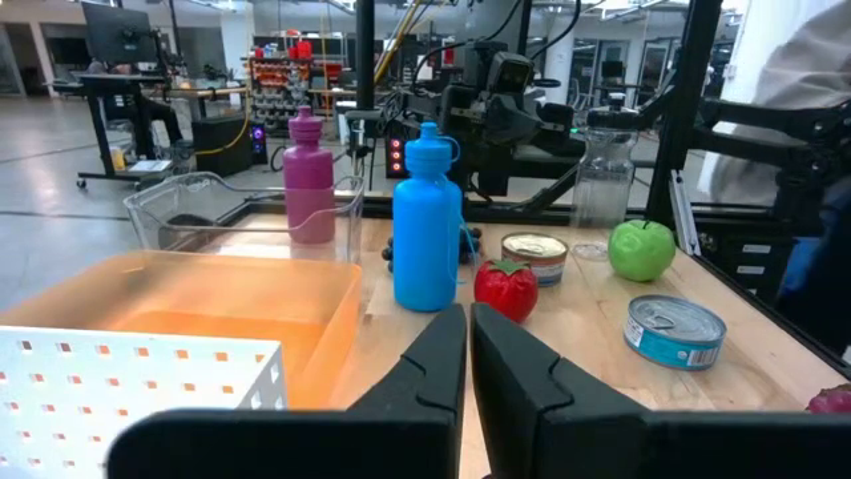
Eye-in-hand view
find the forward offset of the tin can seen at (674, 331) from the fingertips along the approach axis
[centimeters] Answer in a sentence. The along-axis distance from the fingertips to the tin can seen at (674, 331) works out to 24.6 centimeters.
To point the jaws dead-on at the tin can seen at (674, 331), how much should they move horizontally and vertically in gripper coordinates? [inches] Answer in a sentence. The in-plane displacement from the gripper axis to the tin can seen at (674, 331) amounts to 8.4 inches right and 6.1 inches down.
